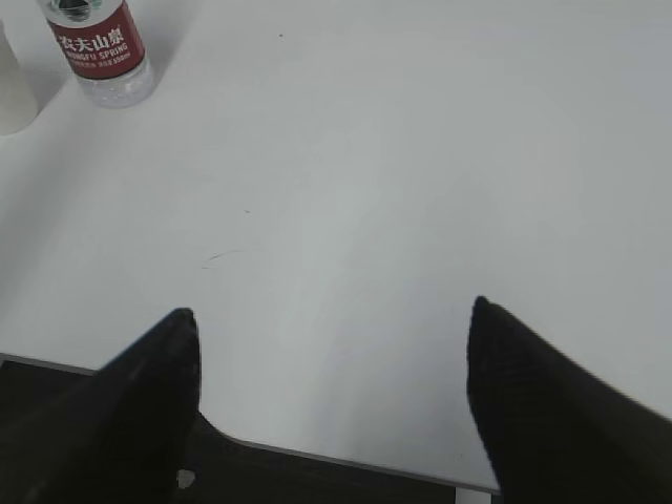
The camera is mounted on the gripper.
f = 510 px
Robot, is the bottle near (100, 47) under 9 inches from your finger tips? Answer yes or no.
no
